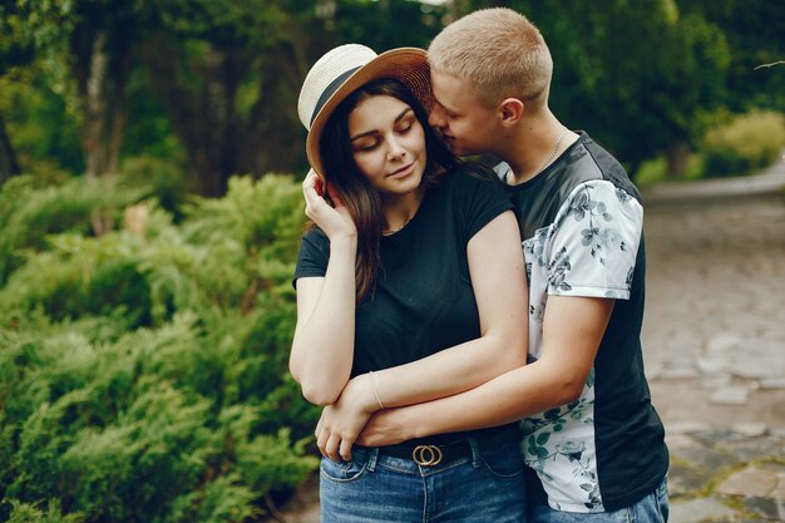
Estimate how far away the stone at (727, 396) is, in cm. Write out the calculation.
Endpoints: (710, 395), (748, 395)
True span ≈ 27.1 cm
Span in pixels = 748 - 710 = 38 px
Focal length ≈ 740 px
Depth = focal length × true span / span in pixels = 740 × 27.1 / 38 = 527.7 cm
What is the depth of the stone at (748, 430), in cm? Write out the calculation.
Endpoints: (732, 429), (768, 429)
True span ≈ 21.9 cm
Span in pixels = 768 - 732 = 36 px
Depth = focal length × true span / span in pixels = 740 × 21.9 / 36 = 450.2 cm
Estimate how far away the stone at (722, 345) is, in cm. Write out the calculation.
Endpoints: (706, 347), (742, 339)
True span ≈ 33.0 cm
Span in pixels = √((742 - 706)² + (347 - 339)²) = 37 px
Depth = focal length × true span / span in pixels = 740 × 33.0 / 37 = 660.0 cm
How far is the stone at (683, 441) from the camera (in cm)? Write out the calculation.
Endpoints: (667, 446), (700, 444)
True span ≈ 19.3 cm
Span in pixels = √((700 - 667)² + (446 - 444)²) = 33 px
Depth = focal length × true span / span in pixels = 740 × 19.3 / 33 = 432.8 cm
